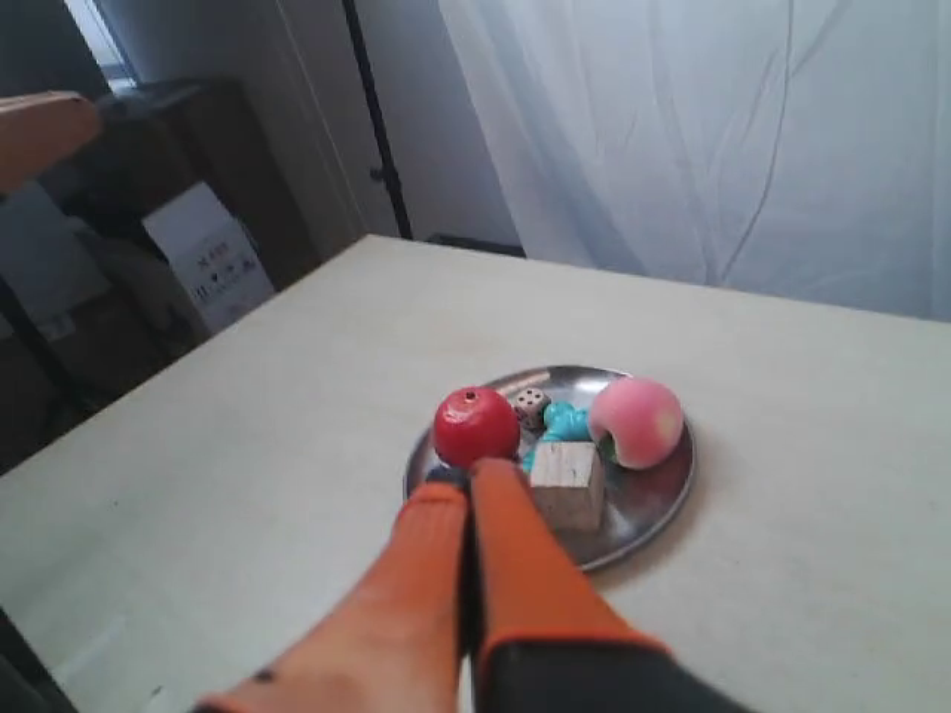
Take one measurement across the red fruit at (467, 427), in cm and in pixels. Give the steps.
Actual size ≈ 7.9 cm
Endpoints: (433, 435), (517, 416)
Apparent size = sqrt((517 - 433)^2 + (435 - 416)^2) = 86 px
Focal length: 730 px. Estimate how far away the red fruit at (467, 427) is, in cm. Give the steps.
Distance = focal length * actual size / apparent size = 730 * 7.9 / 86 = 67.1 cm
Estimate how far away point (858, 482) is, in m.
0.572
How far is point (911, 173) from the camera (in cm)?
77.0
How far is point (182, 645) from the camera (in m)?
0.613
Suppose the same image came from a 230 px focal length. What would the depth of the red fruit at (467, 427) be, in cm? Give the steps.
Distance = focal length * actual size / apparent size = 230 * 7.9 / 86 = 21.1 cm
